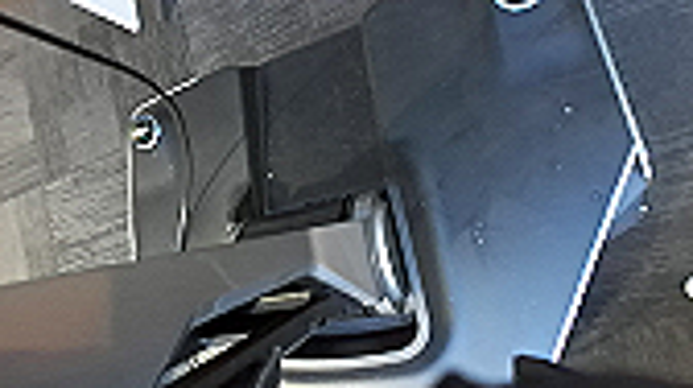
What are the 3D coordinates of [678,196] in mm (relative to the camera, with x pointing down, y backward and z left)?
(-2, -515, -494)

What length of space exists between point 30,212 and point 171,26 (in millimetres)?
697

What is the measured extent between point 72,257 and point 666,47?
1343 millimetres

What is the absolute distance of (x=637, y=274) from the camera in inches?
20.92

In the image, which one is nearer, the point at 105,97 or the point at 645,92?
the point at 645,92

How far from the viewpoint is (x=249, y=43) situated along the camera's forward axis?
76.1 cm

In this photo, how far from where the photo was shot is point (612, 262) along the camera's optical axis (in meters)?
0.542

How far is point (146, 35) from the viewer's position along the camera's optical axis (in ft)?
2.839

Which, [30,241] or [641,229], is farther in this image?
[30,241]

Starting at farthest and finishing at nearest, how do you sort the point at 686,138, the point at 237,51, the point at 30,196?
the point at 30,196 > the point at 237,51 > the point at 686,138

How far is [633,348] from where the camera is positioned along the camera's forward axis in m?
0.532

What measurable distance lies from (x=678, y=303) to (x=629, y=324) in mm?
69

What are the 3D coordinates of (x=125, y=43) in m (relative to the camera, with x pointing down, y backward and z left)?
(-0.383, -0.892, 0.525)

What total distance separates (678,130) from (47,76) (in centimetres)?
141.4

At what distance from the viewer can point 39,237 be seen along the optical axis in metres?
1.026

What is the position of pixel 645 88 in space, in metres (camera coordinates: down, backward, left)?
(-0.161, -0.529, -0.458)

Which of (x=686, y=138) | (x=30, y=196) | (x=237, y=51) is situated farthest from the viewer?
(x=30, y=196)

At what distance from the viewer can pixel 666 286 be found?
51.9cm

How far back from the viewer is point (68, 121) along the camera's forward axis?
97.2cm

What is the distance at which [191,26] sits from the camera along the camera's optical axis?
0.815 meters

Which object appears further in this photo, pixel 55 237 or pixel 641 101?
pixel 55 237

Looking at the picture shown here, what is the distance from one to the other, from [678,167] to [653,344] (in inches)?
10.29

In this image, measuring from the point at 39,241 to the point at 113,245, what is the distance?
29.5 cm
